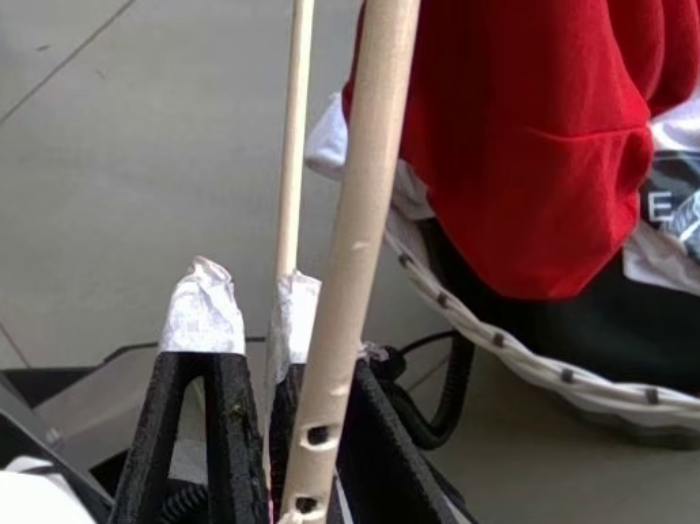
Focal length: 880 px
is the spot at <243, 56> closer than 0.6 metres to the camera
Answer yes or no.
No
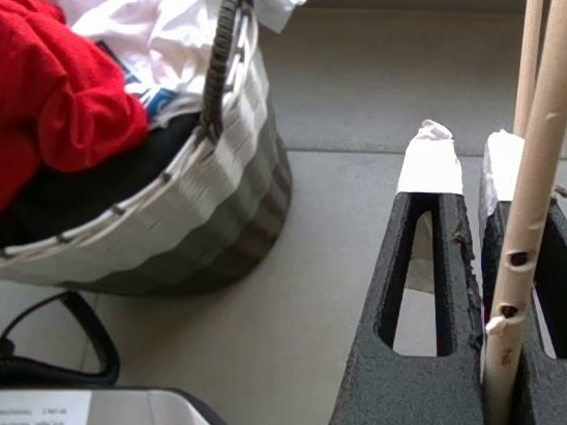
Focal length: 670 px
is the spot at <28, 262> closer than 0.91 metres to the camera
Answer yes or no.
Yes
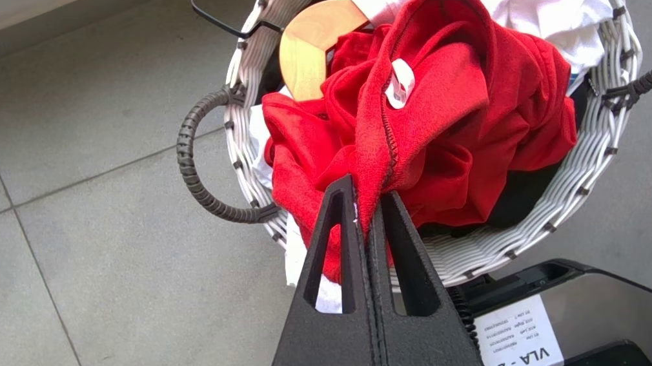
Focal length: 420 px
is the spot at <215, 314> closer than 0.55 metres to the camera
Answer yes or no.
No
